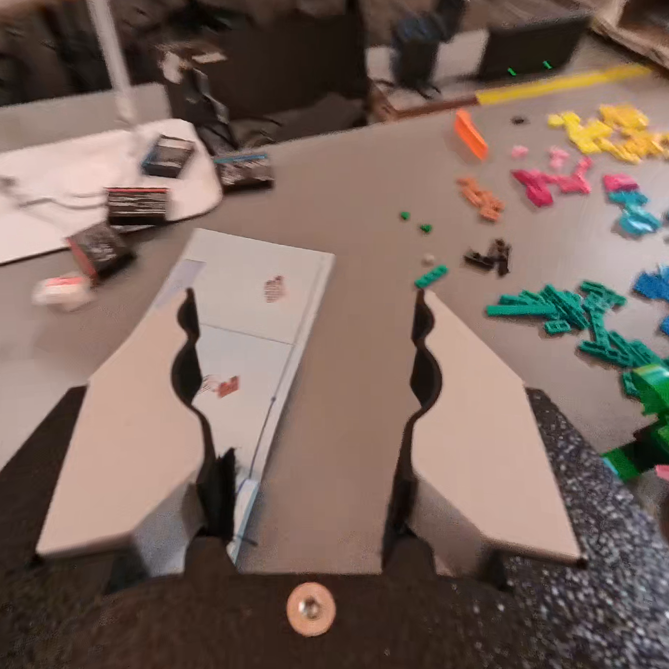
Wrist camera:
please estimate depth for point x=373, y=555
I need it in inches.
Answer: 8.8 inches
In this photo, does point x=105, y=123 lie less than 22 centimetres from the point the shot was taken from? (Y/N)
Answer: N
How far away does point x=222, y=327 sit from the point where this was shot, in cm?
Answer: 29.7 centimetres
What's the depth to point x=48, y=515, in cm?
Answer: 6.1 centimetres
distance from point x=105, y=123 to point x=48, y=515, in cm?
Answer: 51.4 centimetres
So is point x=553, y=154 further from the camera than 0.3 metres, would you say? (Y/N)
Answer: Y
